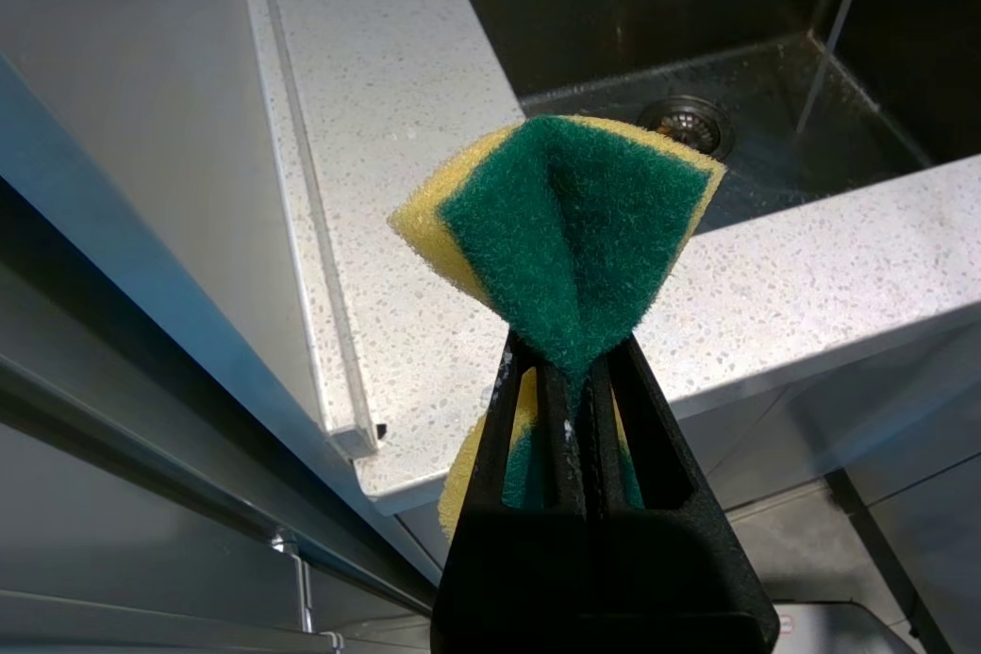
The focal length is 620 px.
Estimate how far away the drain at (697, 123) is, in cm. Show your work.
Real size ≈ 10.9 cm
Edges: (650, 103), (731, 138)
Size in pixels = √((731 - 650)² + (138 - 103)²) = 88 px
Distance from the camera = focal length · real size / size in pixels = 620 · 10.9 / 88 = 76.8 cm
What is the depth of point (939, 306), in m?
0.363
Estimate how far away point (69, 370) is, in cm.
17.6
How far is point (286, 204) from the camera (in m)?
0.351
